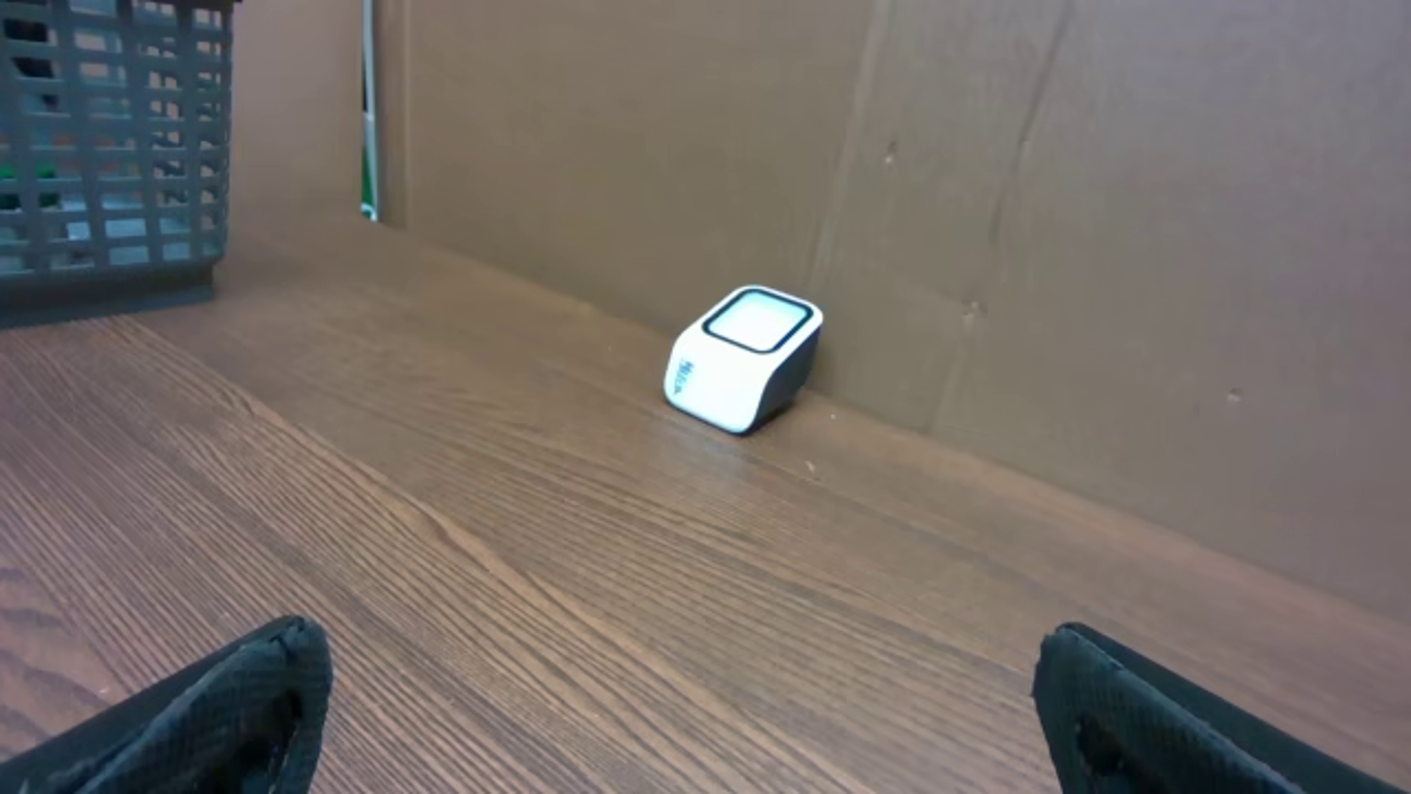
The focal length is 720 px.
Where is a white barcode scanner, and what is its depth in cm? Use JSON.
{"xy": [741, 353], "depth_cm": 56.8}
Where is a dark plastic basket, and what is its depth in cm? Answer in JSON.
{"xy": [115, 65], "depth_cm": 50.6}
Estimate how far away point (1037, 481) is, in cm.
58.8
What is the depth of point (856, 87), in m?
0.597
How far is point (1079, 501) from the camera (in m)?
0.567
